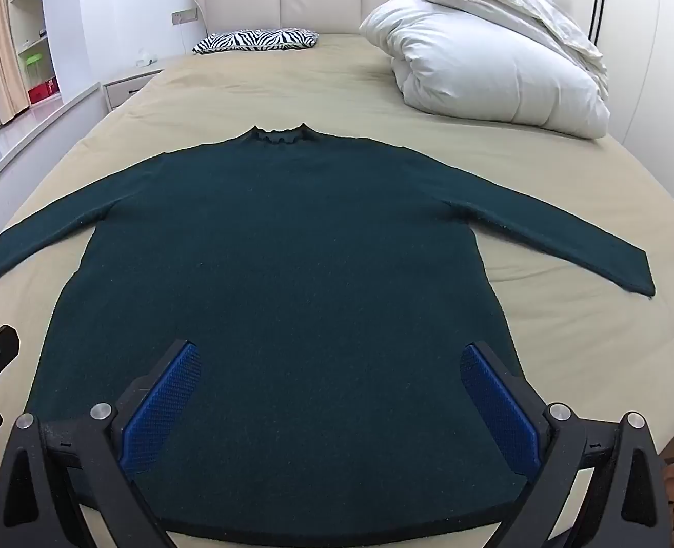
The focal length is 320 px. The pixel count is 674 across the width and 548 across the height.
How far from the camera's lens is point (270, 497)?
0.19 metres

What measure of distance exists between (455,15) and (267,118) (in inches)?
20.98

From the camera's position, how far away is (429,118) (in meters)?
0.64

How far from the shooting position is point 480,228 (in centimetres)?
40.1

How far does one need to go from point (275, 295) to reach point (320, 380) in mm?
98

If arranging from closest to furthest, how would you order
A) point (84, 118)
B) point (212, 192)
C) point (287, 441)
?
point (287, 441), point (212, 192), point (84, 118)

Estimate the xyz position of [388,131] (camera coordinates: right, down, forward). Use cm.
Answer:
(10.3, -28.1, 57.9)

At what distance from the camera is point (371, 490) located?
0.638 ft

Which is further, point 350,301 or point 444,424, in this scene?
point 350,301

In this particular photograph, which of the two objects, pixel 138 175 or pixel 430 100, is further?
pixel 430 100

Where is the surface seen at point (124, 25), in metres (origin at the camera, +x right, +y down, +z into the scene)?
(-1.337, -1.539, 1.183)

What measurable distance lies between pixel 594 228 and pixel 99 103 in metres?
2.13

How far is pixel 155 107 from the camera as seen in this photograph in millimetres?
666

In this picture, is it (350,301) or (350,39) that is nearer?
(350,301)

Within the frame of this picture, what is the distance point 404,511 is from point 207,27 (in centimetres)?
207.9

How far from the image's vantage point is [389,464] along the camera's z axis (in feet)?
0.68

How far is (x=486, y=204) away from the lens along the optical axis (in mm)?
419

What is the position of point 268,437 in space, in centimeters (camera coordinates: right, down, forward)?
(-5.2, 12.7, 21.8)

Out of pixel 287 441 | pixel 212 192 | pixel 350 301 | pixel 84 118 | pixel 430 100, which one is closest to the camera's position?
pixel 287 441

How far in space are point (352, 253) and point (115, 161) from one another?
50.1cm

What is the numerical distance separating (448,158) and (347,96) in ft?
1.16

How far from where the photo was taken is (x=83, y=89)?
46.31 inches

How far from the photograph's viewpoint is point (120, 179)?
41.8 cm
